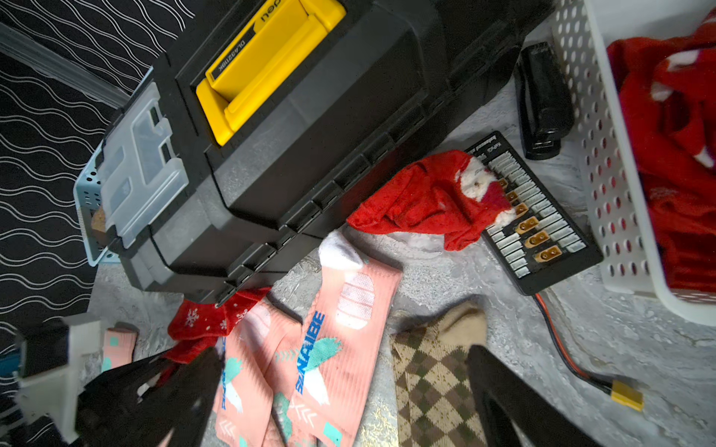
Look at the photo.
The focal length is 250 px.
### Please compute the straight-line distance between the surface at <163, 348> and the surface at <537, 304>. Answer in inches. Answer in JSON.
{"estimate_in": 21.1}

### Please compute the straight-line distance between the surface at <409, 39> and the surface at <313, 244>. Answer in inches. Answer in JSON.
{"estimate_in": 8.9}

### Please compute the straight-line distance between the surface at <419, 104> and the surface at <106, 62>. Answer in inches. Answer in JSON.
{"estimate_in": 28.2}

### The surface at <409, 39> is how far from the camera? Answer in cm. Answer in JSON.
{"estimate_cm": 15.9}

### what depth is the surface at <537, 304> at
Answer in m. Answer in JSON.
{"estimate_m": 0.227}

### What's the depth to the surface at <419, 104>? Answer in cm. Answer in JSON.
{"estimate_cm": 20.0}

